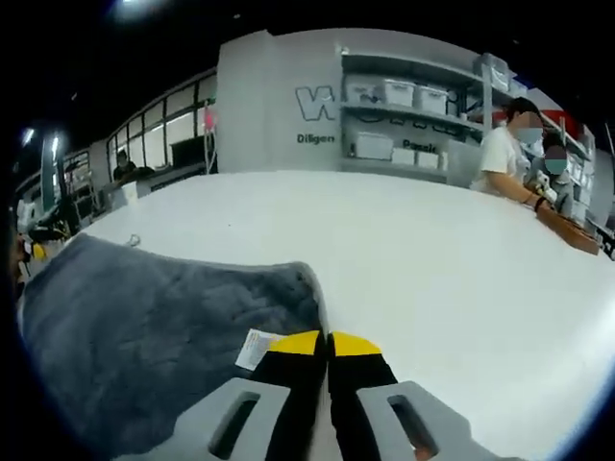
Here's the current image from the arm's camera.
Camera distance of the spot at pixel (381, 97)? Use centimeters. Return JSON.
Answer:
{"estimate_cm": 147.1}
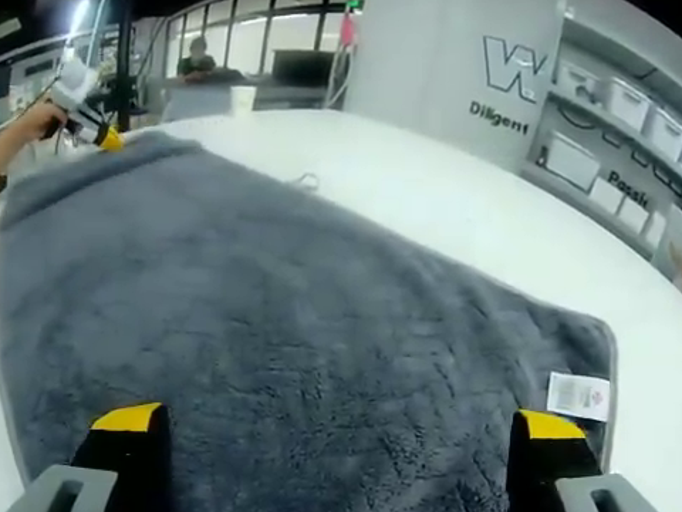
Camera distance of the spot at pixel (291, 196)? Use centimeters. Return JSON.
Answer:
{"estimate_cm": 30.1}
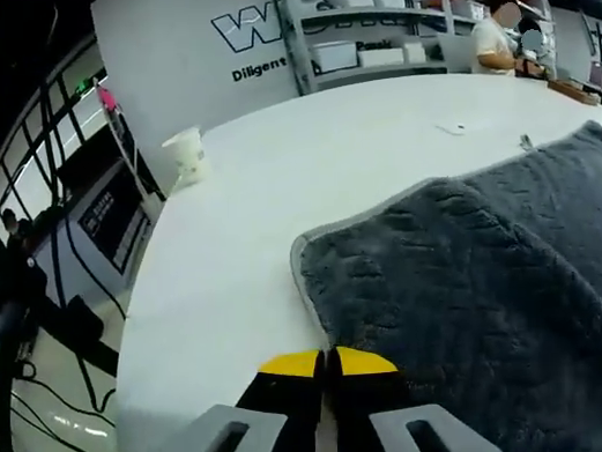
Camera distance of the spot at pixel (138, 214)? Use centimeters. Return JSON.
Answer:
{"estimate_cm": 195.1}
